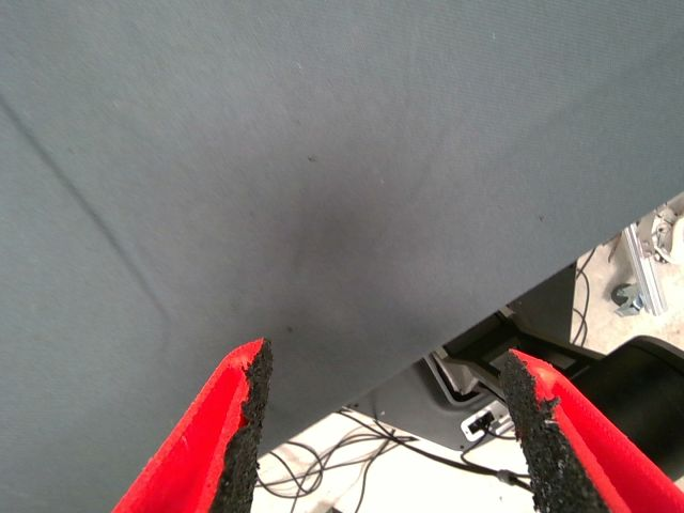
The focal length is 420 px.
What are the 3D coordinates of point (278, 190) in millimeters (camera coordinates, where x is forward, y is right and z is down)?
(140, -24, -23)

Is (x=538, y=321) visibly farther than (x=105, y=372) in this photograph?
Yes

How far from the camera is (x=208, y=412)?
0.241ft

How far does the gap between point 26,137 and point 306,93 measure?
0.277ft

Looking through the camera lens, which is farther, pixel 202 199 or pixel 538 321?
pixel 538 321

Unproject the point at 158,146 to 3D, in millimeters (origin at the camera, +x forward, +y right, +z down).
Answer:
(129, -60, -36)

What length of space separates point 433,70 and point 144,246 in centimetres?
11.3

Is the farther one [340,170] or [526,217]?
[526,217]

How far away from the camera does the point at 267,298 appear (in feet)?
0.484

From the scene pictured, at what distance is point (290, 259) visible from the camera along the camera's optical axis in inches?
5.74

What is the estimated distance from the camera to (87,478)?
150mm

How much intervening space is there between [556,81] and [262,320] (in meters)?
0.139

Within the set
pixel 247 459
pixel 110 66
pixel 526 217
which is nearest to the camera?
pixel 247 459

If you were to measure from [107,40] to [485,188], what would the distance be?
13.2 cm

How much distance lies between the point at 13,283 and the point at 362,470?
122.6cm

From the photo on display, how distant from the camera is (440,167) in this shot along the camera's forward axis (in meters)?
0.150

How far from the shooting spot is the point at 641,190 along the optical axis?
0.171 metres

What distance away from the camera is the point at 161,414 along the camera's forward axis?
0.491 ft

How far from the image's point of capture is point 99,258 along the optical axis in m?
0.133

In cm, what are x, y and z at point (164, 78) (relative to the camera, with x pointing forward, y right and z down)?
(12.5, -5.6, -5.5)

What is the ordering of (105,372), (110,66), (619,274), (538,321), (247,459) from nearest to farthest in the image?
(247,459) → (110,66) → (105,372) → (538,321) → (619,274)

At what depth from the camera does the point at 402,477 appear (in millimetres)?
1226

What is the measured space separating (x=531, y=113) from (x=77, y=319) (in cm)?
17.5
